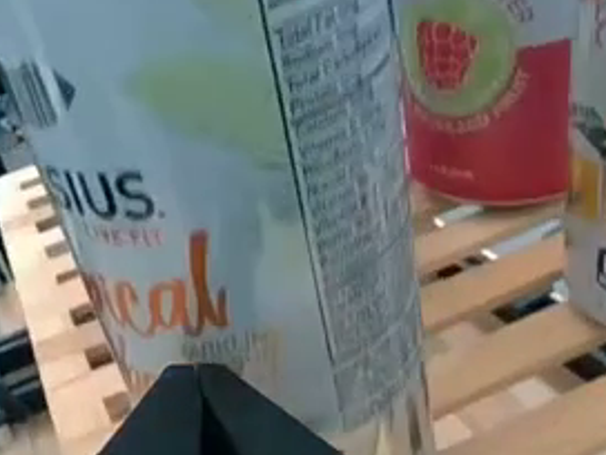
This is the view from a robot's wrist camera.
**How far is the spot at pixel <83, 422> beyond the spot at pixel <208, 340> as seen from the camera in inches? Round it.**
Roughly 4 inches.

**Depth estimate for the tall can @ <264, 128>, please. Report lengths in inches. Round it.**
I'd say 4 inches.

**Give me the direct distance from the tall can @ <264, 128> to the spot at pixel <83, 422>. Report lengths in inches. Round it.**
roughly 5 inches

**Which one's nearer, the spot at pixel <497, 34> or the spot at pixel <81, 146>?**
Should be the spot at pixel <81, 146>.

**How far away from the viewer does the spot at pixel <252, 418> sit in inches? Round it.**
It's about 3 inches away.

**Pick the farther one: the spot at pixel <473, 264> or the spot at pixel <112, 50>.**
The spot at pixel <473, 264>, by depth.

